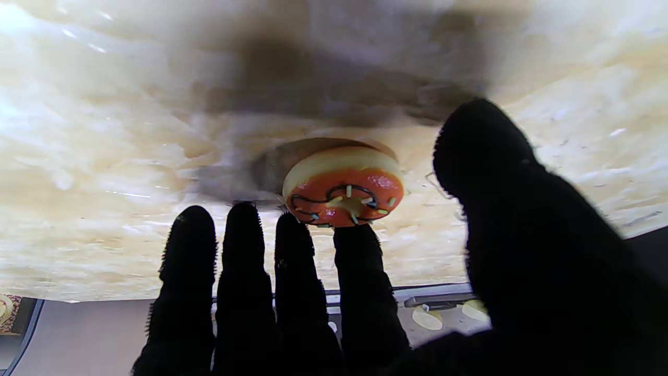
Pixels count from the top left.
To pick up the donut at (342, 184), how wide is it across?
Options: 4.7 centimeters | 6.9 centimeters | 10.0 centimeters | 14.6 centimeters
4.7 centimeters
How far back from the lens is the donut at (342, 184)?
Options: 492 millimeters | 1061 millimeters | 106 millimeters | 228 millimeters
106 millimeters
